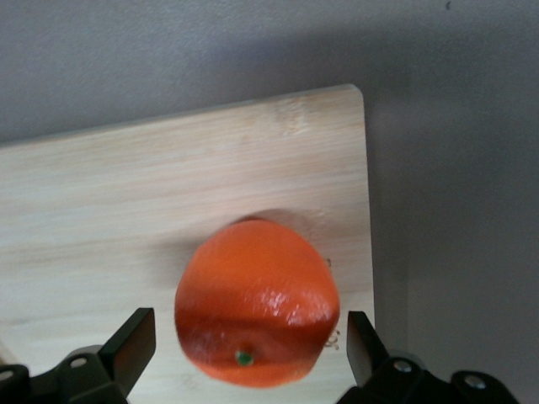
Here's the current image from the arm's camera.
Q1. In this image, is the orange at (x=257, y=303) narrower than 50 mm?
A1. no

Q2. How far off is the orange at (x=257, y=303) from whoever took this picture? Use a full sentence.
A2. The distance between the lens and the orange at (x=257, y=303) is 12.3 cm.

